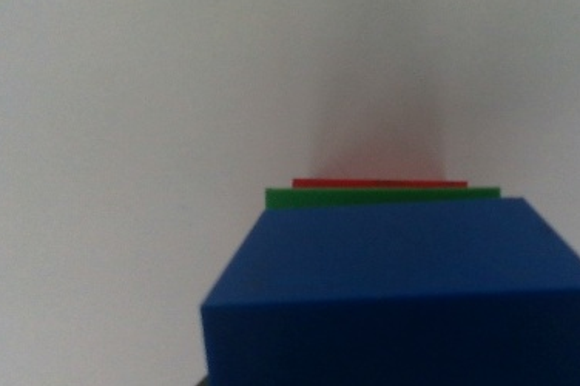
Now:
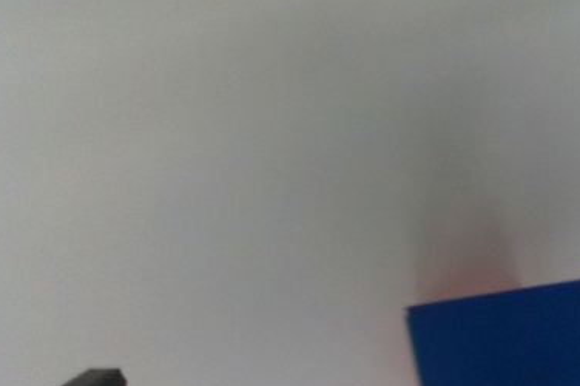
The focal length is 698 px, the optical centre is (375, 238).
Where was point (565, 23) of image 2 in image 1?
out of view
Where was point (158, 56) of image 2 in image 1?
out of view
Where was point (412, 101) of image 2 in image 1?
out of view
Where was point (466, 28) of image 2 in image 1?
out of view
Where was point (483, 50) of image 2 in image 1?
out of view
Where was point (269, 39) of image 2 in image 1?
out of view
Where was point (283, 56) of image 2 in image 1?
out of view
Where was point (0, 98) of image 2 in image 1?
out of view
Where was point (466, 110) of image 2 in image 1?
out of view
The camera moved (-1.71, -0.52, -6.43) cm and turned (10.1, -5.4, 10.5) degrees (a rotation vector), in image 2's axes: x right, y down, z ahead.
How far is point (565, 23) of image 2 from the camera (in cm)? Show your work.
Match in image 1: out of view, so can't triangulate
Depth by eye ≈ 30.9 cm
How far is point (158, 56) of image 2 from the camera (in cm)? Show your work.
Match in image 1: out of view, so can't triangulate
Depth by eye ≈ 32.3 cm
